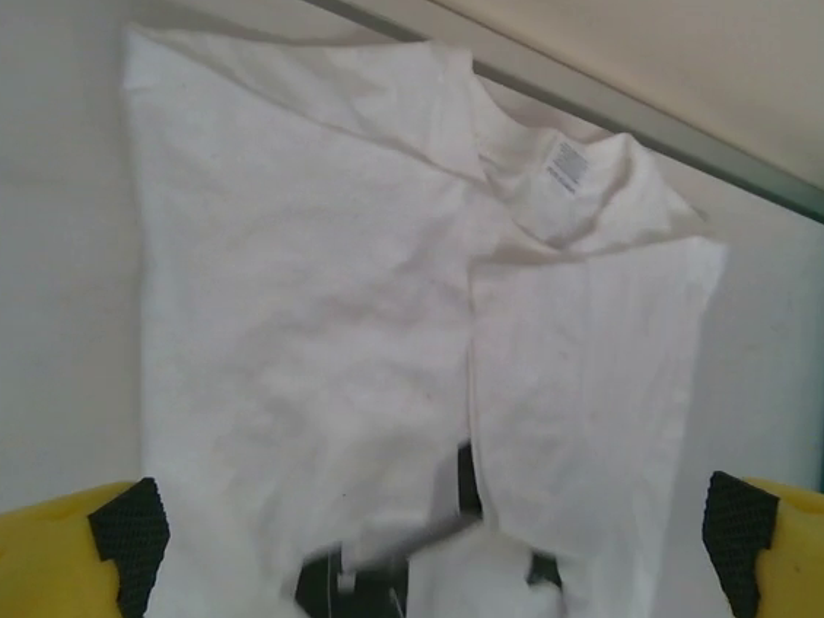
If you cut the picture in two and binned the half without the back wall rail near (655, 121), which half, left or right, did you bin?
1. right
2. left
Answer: 2
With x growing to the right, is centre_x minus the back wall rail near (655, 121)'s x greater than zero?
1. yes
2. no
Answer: 2
